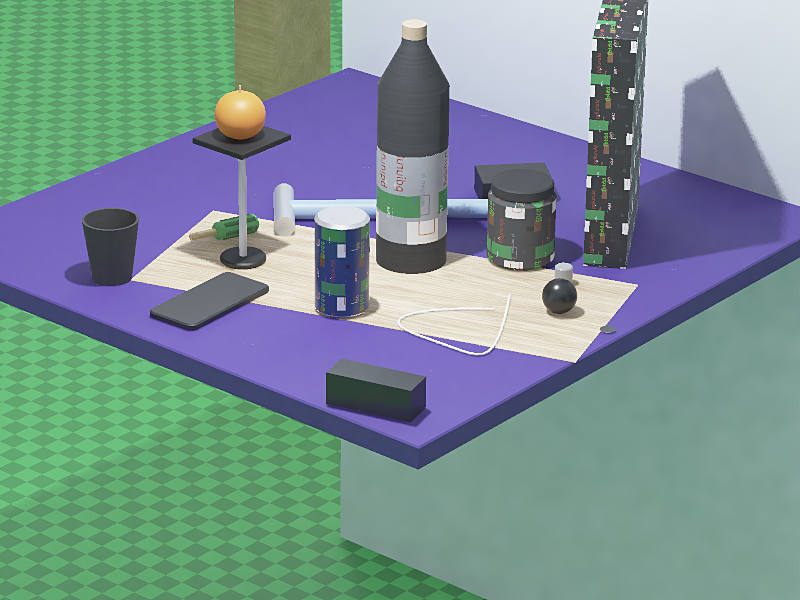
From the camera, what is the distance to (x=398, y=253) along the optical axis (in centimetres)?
370.9

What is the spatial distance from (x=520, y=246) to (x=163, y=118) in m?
2.718

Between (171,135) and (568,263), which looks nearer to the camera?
(568,263)

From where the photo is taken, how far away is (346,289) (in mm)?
3577

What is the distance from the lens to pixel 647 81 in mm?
4027

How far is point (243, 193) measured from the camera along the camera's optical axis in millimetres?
3705

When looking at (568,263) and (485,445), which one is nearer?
(568,263)

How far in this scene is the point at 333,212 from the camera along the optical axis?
3.579 metres

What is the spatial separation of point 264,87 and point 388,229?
7.459 ft

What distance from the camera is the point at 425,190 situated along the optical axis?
3674mm

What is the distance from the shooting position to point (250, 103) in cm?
363.9

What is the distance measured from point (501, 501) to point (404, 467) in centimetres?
18.7

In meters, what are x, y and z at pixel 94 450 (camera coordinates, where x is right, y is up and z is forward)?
(-0.504, -0.248, 4.968)

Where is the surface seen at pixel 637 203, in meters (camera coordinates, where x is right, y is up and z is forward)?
(0.307, 0.125, 3.897)

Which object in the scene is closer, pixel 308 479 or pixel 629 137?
pixel 629 137

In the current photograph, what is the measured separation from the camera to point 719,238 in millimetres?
3830

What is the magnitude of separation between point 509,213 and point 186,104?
279.1cm
